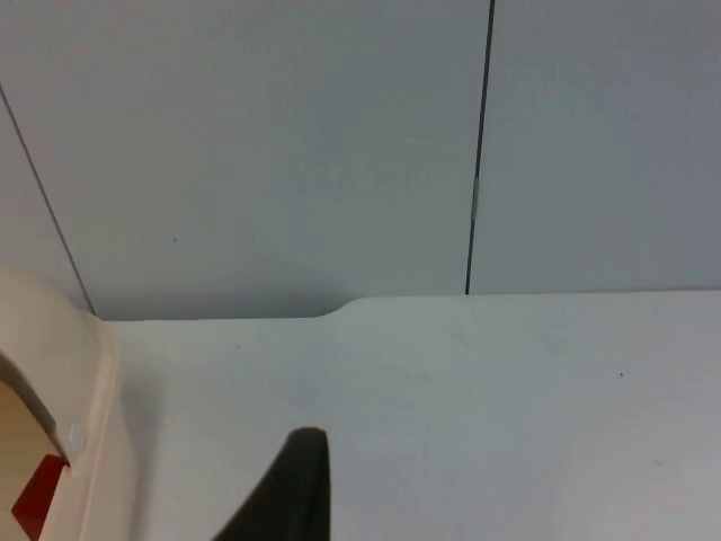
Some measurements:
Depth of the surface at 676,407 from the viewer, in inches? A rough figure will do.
roughly 23 inches
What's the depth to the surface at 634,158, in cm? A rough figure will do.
roughly 58 centimetres
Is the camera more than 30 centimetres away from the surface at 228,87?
yes
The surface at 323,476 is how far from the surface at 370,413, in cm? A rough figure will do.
roughly 51 centimetres
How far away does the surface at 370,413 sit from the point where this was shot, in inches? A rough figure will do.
roughly 23 inches
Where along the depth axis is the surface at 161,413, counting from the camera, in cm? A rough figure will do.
roughly 61 centimetres
